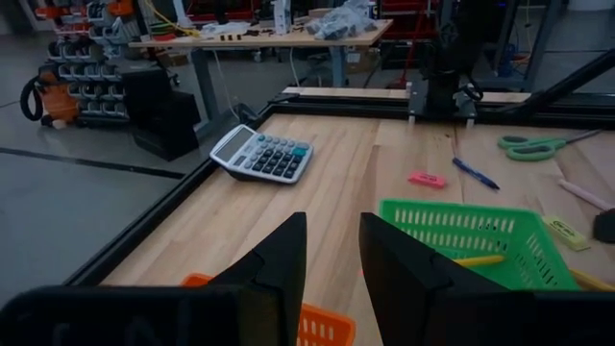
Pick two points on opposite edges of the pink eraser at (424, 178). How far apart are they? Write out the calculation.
Actual size ~ 4.7 cm
Edges: (411, 175), (444, 183)
Apparent size = sqrt((444 - 411)**2 + (183 - 175)**2) = 34 px
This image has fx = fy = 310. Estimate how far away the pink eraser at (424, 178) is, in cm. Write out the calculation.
Depth = focal length * actual size / apparent size = 310 * 4.7 / 34 = 42.9 cm
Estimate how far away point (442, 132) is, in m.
0.573
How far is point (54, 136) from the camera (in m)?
2.916
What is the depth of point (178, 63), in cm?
411.7
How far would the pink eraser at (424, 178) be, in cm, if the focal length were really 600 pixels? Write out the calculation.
Depth = focal length * actual size / apparent size = 600 * 4.7 / 34 = 82.9 cm
